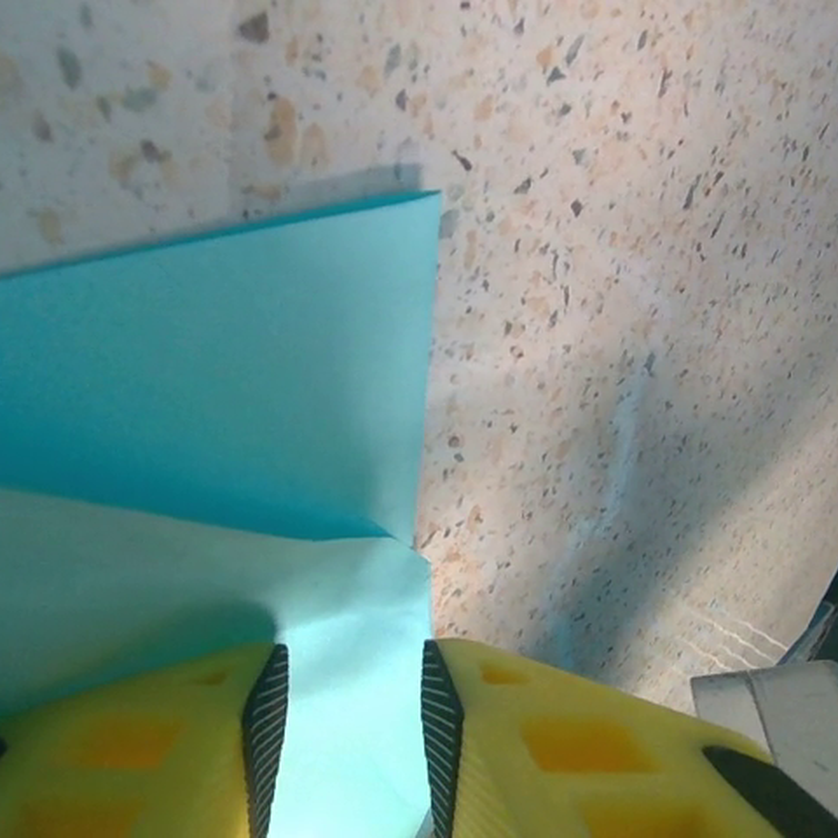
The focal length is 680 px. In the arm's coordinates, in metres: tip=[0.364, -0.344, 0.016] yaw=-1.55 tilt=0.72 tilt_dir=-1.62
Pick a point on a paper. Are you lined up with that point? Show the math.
Paper: at (229, 379)
Where the gripper would land if lowered vertically: (326, 646)
Offset right in the picture ≈ -0.011 m
Offset up in the picture ≈ 0.045 m
Picture right, in the arm's axes = (cos(yaw), sin(yaw)) = (cos(-1.55), sin(-1.55)) = (0.021, -1.000)
Picture up, in the arm's axes = (-sin(yaw), cos(yaw)) = (1.000, 0.021)
Move = offset right · picture right + offset up · picture up = -0.011 · (0.021, -1.000) + 0.045 · (1.000, 0.021) = (0.045, 0.012) m
Goal = tip + move = (0.364, -0.344) + (0.045, 0.012) = (0.409, -0.332) m
Length of the move = √(0.045² + 0.012²) = 0.047 m
Lined up (within 0.02 m)? 0.047 ≥ 0.02, so no
